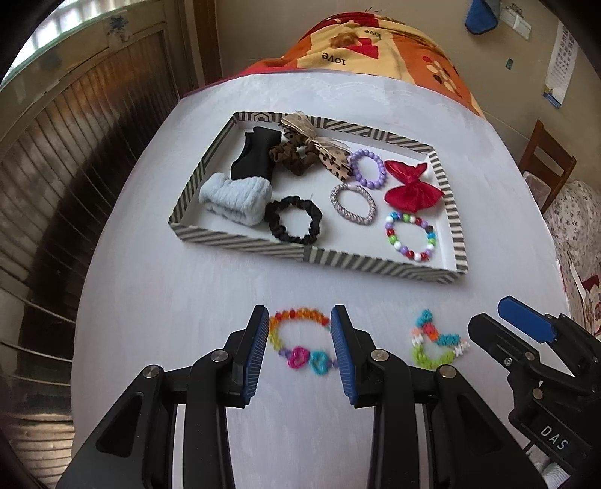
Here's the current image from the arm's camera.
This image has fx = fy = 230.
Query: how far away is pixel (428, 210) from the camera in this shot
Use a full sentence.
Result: Pixel (428, 210) lies at roughly 29 centimeters from the camera.
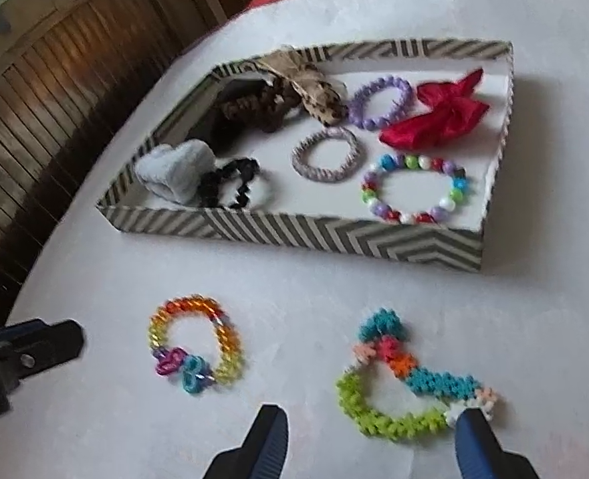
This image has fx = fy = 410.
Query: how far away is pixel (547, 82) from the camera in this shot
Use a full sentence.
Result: Pixel (547, 82) lies at roughly 30 centimeters from the camera.
